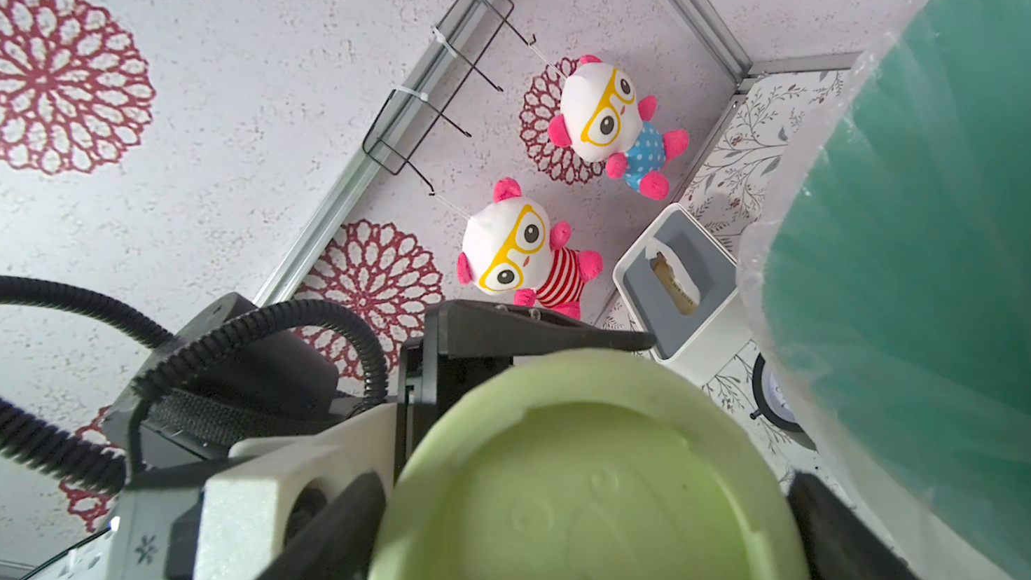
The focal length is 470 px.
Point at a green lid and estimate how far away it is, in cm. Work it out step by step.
Position in the image: (589, 532)
Edges: (387, 507), (786, 507)
Size in pixels = 786 - 387 = 399 px
True size ~ 6.6 cm
Depth = focal length * true size / size in pixels = 470 * 6.6 / 399 = 7.8 cm
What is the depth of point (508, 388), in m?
0.079
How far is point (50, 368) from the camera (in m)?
0.507
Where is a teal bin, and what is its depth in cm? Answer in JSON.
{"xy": [1005, 246], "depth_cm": 21.3}
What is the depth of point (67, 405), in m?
0.520
